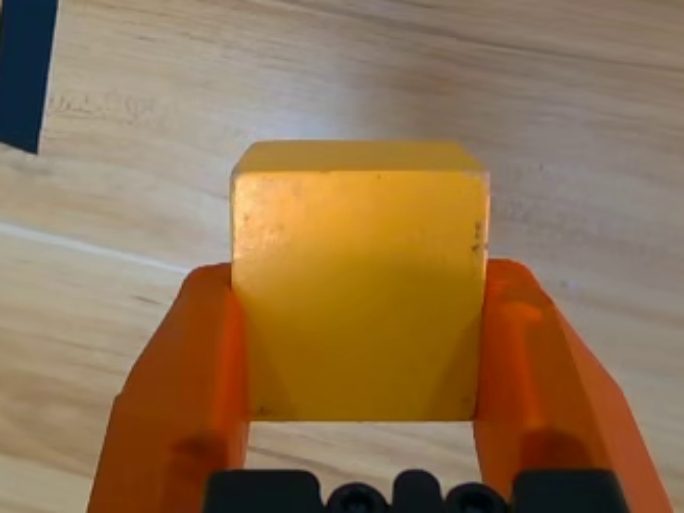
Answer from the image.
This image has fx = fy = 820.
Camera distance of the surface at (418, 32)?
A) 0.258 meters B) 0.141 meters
A
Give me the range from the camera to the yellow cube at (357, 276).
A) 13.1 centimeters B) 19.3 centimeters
A
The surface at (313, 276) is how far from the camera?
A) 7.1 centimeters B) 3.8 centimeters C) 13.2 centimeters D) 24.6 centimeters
C
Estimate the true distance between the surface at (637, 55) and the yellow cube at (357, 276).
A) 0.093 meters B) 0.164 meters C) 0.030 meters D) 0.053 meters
B
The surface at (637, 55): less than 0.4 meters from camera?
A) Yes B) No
A
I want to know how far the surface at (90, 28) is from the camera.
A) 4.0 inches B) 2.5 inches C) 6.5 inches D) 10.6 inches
D
